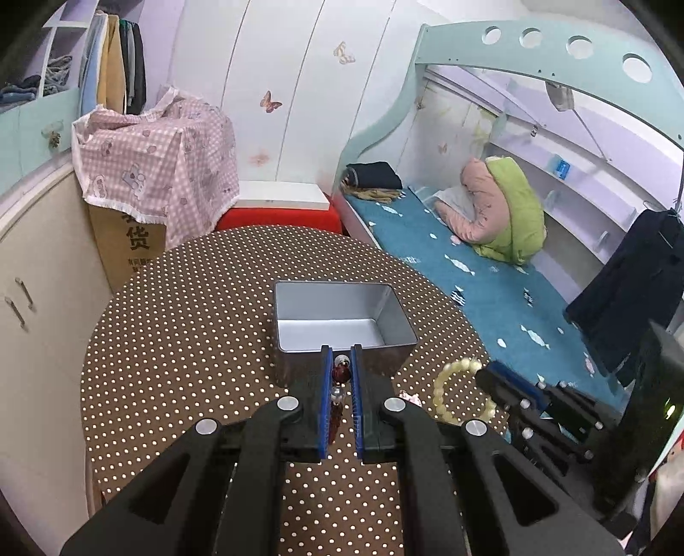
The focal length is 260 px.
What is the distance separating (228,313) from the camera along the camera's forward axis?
0.32 m

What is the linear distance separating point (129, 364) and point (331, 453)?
0.799 ft

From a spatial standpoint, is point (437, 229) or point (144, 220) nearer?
point (144, 220)

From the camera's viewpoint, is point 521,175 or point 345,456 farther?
point 521,175

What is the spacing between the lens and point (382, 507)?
183 millimetres

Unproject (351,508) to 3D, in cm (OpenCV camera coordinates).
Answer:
(0.7, 20.2, 17.8)

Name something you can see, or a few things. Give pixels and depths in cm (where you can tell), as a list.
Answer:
- cloth-covered carton (157, 170): 61.0 cm
- open silver tin box (342, 316): 34.7 cm
- dark red bead string (342, 375)
- red stool (278, 218): 132.9 cm
- brown dotted cloth (179, 350): 25.8 cm

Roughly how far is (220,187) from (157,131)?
576 mm

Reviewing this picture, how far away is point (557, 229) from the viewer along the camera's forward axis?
1282 millimetres

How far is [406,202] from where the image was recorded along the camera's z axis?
163.1cm

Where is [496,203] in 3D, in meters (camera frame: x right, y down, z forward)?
(0.846, -0.460, 1.236)

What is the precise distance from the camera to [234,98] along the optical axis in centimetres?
109.4

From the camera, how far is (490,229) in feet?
4.16

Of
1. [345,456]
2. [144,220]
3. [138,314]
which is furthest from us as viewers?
[144,220]

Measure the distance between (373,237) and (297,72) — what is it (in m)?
1.05

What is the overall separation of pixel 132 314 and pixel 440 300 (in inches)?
19.09

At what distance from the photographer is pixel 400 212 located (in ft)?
4.85

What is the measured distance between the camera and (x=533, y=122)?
1256 mm
